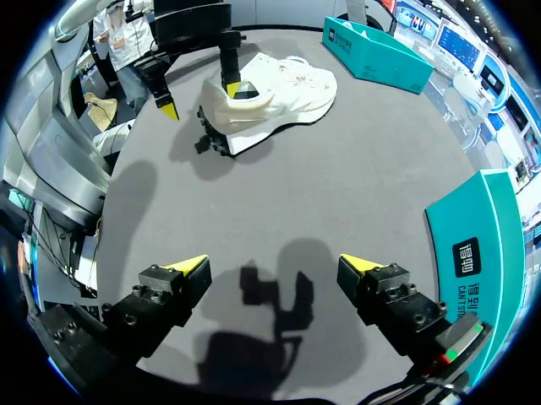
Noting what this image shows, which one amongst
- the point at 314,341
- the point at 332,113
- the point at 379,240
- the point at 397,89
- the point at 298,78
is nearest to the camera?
the point at 314,341

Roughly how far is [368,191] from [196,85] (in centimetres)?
47.6

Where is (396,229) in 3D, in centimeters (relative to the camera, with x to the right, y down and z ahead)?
(18.9, 5.5, 22.6)

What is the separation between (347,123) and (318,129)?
0.070 m

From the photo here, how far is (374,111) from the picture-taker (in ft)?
1.115

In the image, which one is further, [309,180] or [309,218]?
[309,180]

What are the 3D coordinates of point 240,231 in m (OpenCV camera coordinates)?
(-0.044, 0.049, 0.228)

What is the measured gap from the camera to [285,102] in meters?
0.247

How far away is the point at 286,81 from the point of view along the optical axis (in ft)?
0.800

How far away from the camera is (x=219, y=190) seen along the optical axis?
254 mm

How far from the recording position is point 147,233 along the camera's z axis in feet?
0.729

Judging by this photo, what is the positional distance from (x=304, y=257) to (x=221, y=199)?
0.139 metres

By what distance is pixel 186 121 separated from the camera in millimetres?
321

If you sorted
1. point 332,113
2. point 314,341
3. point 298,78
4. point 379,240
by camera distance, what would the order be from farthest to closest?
point 332,113
point 298,78
point 379,240
point 314,341

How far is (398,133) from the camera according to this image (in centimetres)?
31.3

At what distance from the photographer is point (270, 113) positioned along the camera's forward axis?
250 millimetres

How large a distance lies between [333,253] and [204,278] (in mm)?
169

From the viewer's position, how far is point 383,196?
250 millimetres

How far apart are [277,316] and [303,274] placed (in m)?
0.063

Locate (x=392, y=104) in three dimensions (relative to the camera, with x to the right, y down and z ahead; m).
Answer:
(0.322, -0.246, 0.363)

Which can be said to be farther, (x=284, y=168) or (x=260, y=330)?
(x=284, y=168)

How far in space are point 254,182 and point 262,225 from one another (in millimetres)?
65

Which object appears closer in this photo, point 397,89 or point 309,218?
point 309,218
